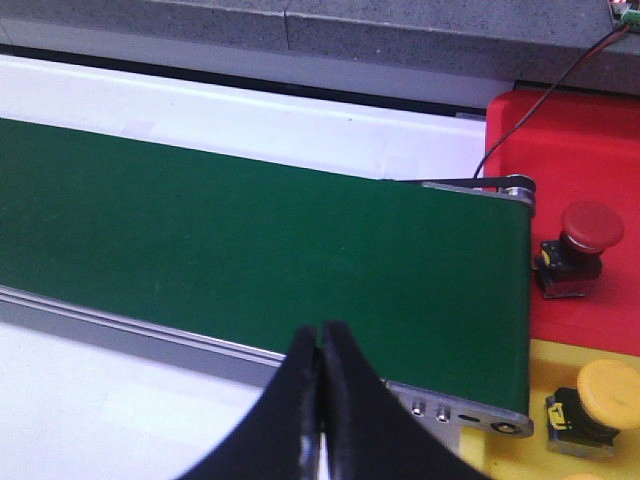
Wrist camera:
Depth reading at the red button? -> 32.4 cm.
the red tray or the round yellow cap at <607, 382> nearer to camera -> The round yellow cap.
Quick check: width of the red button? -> 3.7 cm.
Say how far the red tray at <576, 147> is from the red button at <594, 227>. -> 17.7 cm.
